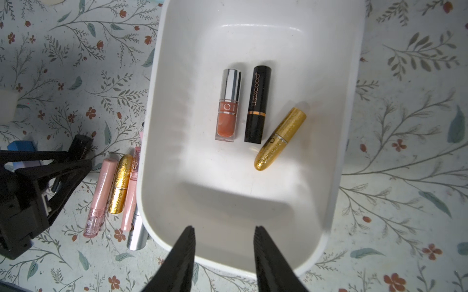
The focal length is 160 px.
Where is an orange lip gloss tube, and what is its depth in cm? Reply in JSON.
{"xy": [231, 74], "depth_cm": 18.3}
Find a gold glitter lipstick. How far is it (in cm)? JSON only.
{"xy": [122, 173], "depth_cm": 21.8}
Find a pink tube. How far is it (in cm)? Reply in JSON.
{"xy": [130, 201], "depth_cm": 21.7}
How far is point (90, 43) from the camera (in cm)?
24.3
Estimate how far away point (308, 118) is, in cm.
18.2
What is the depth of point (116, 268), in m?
0.234
